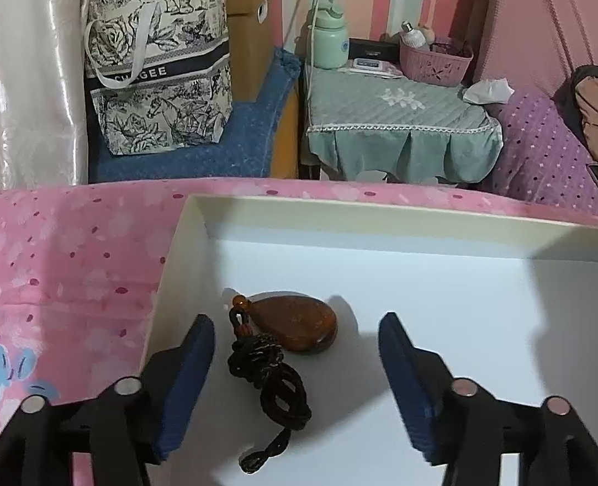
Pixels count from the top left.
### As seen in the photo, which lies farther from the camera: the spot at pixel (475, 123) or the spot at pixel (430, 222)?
the spot at pixel (475, 123)

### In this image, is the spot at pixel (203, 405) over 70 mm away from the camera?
yes

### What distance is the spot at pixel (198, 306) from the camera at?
148 mm

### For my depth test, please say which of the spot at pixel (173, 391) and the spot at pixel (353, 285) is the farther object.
the spot at pixel (353, 285)

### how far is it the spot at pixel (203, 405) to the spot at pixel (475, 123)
813 mm

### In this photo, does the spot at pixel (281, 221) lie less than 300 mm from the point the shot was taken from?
yes

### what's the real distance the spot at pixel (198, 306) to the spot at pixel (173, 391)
74 mm

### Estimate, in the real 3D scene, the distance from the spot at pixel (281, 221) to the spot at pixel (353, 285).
44 mm

